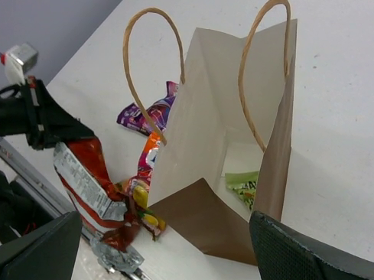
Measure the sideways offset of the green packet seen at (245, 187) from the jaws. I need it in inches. For the green packet seen at (245, 187): 5.2 in right.
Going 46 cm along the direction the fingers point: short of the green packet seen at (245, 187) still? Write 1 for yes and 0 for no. 0
